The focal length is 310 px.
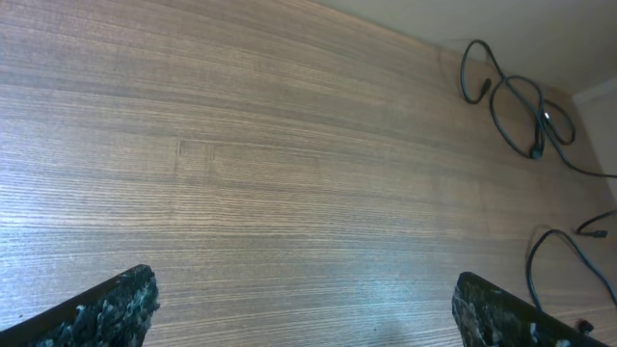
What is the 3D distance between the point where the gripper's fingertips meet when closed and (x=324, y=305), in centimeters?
27.7

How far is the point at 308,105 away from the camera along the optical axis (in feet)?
1.422

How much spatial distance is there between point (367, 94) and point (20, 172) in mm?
428

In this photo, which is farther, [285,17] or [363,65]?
[363,65]

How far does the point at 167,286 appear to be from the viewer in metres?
0.290

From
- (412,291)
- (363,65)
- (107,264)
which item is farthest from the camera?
(363,65)

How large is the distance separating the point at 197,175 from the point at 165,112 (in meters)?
0.081

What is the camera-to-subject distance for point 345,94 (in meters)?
0.471

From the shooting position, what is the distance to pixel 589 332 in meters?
0.529

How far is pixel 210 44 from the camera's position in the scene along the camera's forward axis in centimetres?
39.9

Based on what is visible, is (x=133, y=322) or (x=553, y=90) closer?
(x=133, y=322)

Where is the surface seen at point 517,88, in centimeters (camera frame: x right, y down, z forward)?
(47.7, -19.8, 70.9)

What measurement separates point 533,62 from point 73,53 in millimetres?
841

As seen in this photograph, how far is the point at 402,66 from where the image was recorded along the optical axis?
553 mm

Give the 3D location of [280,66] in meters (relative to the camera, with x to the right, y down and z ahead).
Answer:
(-0.040, -0.150, 0.435)

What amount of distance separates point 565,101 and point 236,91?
852mm

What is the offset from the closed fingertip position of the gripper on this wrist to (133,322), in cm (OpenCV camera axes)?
(-4.6, 0.6, -1.2)

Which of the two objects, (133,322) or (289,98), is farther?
(289,98)

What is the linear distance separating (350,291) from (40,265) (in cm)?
29.9

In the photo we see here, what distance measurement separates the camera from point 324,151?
41.9 centimetres

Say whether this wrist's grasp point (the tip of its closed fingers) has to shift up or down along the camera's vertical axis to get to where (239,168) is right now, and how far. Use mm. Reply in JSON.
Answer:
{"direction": "up", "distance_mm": 41}

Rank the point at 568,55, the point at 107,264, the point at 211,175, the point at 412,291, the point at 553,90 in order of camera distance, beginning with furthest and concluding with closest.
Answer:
1. the point at 553,90
2. the point at 568,55
3. the point at 412,291
4. the point at 211,175
5. the point at 107,264

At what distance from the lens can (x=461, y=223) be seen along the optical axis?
1.593ft

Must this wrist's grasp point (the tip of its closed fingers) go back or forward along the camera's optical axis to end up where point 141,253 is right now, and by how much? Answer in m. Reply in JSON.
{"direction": "forward", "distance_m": 0.195}

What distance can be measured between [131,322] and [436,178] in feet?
1.582

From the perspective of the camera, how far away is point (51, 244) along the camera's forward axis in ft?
0.866

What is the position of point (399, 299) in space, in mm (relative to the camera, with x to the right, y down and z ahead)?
(114, 157, 392)
